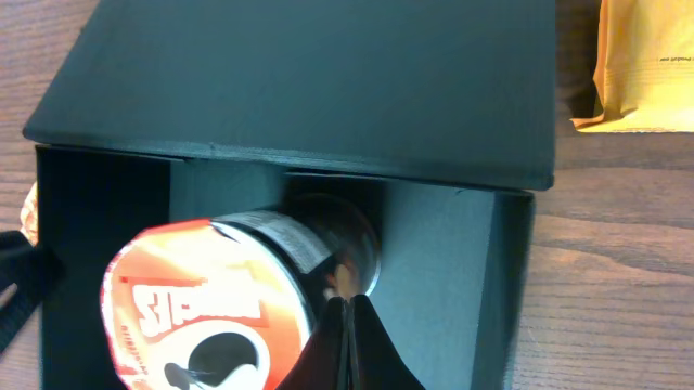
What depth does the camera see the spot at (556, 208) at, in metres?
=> That's 0.165 metres.
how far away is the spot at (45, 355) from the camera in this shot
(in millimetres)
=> The camera is 161 millimetres from the spot at (45, 355).
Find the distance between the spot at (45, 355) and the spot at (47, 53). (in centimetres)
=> Estimated: 20.9 centimetres.
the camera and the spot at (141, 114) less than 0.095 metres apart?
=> No
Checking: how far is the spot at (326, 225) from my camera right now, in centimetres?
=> Looks like 14.0 centimetres.
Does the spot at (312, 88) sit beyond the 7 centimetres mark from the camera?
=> Yes
